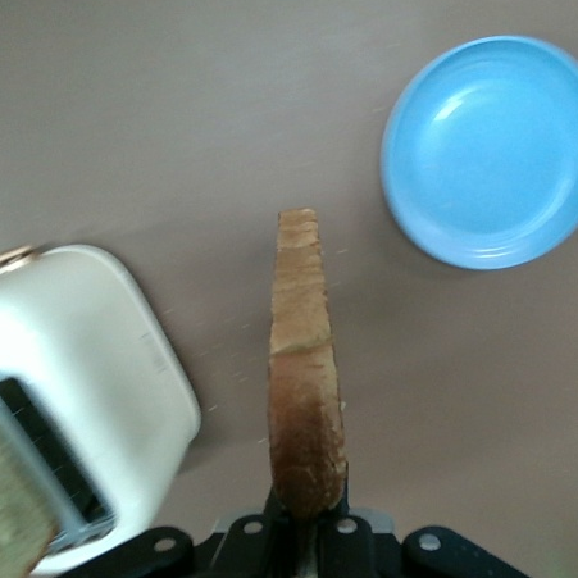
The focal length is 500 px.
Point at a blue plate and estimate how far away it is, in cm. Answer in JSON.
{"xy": [496, 146], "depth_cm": 44.6}
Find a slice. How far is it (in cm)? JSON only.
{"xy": [308, 460], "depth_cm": 11.7}
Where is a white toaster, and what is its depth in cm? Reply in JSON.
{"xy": [51, 347], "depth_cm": 32.8}
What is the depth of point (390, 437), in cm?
54.2
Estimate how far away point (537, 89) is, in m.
0.430
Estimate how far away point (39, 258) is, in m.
0.420
